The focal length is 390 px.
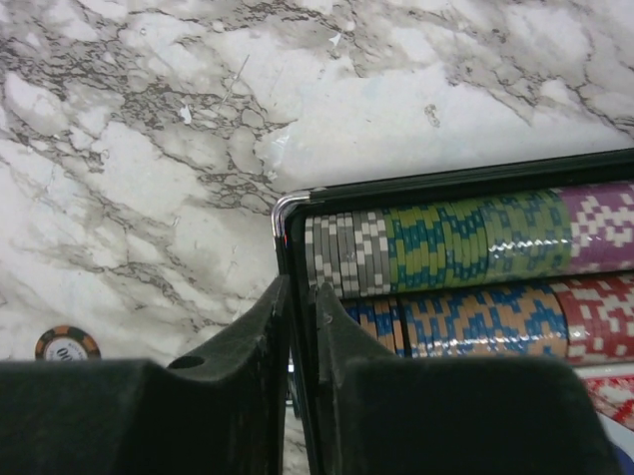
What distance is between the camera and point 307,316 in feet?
0.59

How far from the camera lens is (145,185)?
8.45 inches

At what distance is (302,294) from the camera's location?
0.583 feet

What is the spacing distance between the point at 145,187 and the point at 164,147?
0.081 ft

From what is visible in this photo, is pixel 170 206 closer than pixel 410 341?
No

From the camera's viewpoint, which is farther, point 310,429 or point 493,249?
point 310,429

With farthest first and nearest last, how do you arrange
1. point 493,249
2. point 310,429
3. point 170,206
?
1. point 170,206
2. point 310,429
3. point 493,249

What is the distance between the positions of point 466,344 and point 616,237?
0.244 ft

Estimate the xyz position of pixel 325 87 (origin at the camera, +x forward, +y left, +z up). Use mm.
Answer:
(200, -5, 77)

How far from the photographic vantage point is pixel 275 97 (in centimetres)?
20.2

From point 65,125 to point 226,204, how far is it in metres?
0.10

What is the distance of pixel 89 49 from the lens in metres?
0.20

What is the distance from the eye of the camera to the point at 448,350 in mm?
170

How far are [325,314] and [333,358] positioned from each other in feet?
0.10

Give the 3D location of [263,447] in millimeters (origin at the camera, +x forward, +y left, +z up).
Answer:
(83, 12, -45)

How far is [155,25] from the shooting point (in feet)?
0.66

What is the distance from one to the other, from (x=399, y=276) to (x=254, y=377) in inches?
4.14

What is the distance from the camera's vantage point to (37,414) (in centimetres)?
3.2

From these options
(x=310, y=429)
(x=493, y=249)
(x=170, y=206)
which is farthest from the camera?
(x=170, y=206)

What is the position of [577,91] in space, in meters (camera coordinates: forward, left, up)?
(0.192, -0.129, 0.073)

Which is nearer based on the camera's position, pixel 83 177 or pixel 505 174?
pixel 505 174

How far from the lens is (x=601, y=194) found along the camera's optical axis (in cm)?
16.1

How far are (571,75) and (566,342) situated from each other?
0.13 m
